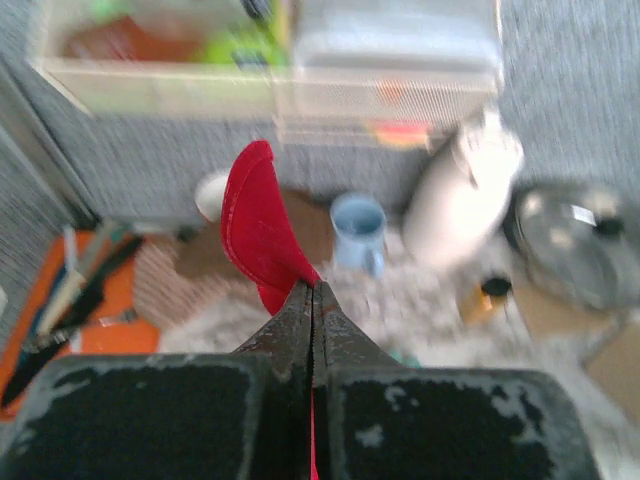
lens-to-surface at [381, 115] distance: 405 millimetres
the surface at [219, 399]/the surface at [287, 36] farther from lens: the surface at [287, 36]
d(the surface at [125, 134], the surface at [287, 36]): 406 millimetres
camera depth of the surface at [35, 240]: 629 millimetres
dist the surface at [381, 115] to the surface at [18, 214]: 562 millimetres
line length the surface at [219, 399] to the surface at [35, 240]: 750 millimetres
